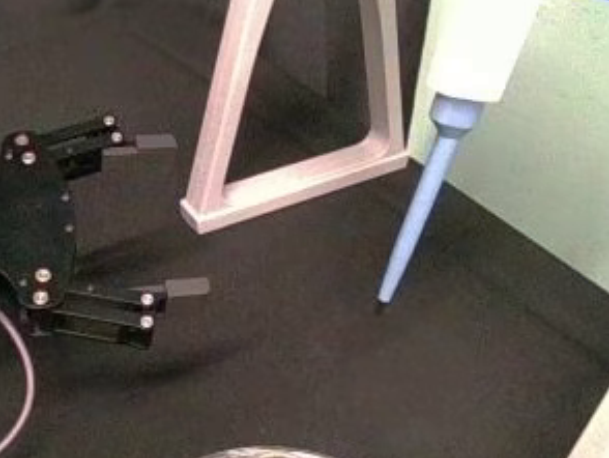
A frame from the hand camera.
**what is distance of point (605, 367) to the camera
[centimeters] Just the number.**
44.2

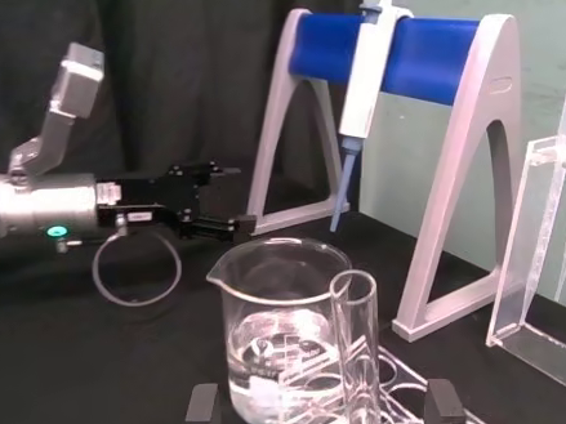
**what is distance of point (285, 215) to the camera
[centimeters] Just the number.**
70.3

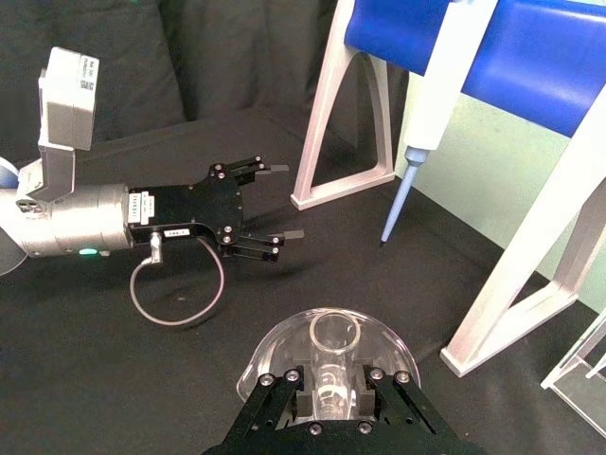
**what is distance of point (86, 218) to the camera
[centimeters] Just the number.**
29.4

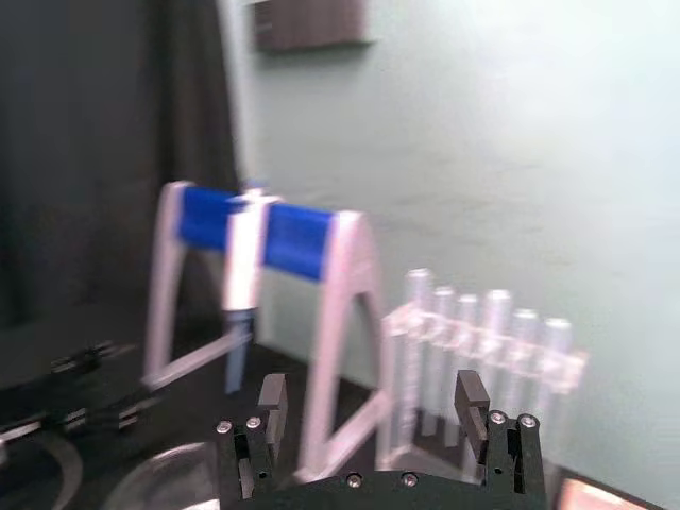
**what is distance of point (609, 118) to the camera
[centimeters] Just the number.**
57.9

